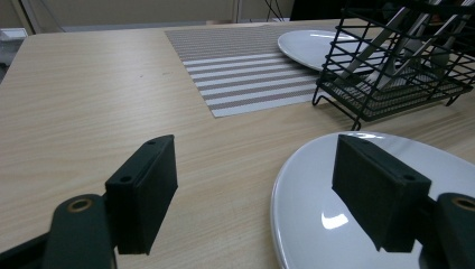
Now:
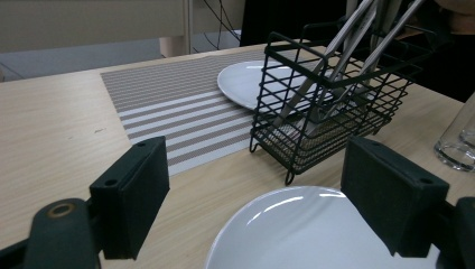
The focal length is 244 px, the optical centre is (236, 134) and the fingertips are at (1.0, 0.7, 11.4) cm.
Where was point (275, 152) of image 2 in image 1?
[344, 100]
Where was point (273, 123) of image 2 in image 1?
[342, 77]
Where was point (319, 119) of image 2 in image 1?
[396, 71]
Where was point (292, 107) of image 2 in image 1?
[363, 60]
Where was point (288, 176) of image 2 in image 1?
[355, 124]
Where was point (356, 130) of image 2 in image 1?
[431, 94]
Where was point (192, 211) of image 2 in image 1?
[256, 144]
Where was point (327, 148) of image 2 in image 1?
[399, 106]
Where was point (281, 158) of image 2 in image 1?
[351, 105]
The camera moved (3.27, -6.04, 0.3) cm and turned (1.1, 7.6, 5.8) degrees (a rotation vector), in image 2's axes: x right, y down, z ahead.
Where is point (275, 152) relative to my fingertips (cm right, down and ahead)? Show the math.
In image 1: (344, 100)
Lens distortion: small
Without the rotation = (344, 100) rotated by (-1.1, -7.6, -5.8) degrees = (304, 98)
Disparity in y = 98 − 152 = -54 px
Pixels from centre = 98 − 134 = -36 px
Depth = (focal length × move down − pixels from centre × move ahead) ÷ disparity = (244 × (-6.04) − (-36) × 0.3) ÷ (-54) = (-1473.76 − (-10.8)) ÷ (-54) = -1462.96 ÷ (-54) = 27.1 cm
Right of the camera = (x − centre x) × depth ÷ focal length = (275 − 236) × 27.1 ÷ 244 = 4.3 cm
Down from the camera = (y − centre y) × depth ÷ focal length = (152 − 134) × 27.1 ÷ 244 = 2.0 cm
Offset = (right, down, depth) − fingertips = (4.3, 2.0, 27.1) − (1.0, 0.7, 11.4) = (3.3, 1.3, 15.7) cm
Between the fingers? no
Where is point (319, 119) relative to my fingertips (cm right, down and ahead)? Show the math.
In image 1: (396, 71)
Lens distortion: small
Without the rotation = (396, 71) rotated by (-1.1, -7.6, -5.8) degrees = (346, 67)
Disparity in y = 67 − 119 = -52 px
Pixels from centre = 67 − 134 = -67 px
Depth = (focal length × move down − pixels from centre × move ahead) ÷ disparity = (244 × (-6.04) − (-67) × 0.3) ÷ (-52) = (-1473.76 − (-20.1)) ÷ (-52) = -1453.66 ÷ (-52) = 28.0 cm
Right of the camera = (x − centre x) × depth ÷ focal length = (319 − 236) × 28.0 ÷ 244 = 9.5 cm
Down from the camera = (y − centre y) × depth ÷ focal length = (119 − 134) × 28.0 ÷ 244 = -1.7 cm
Offset = (right, down, depth) − fingertips = (9.5, -1.7, 28.0) − (1.0, 0.7, 11.4) = (8.5, -2.4, 16.6) cm
Between the fingers? no
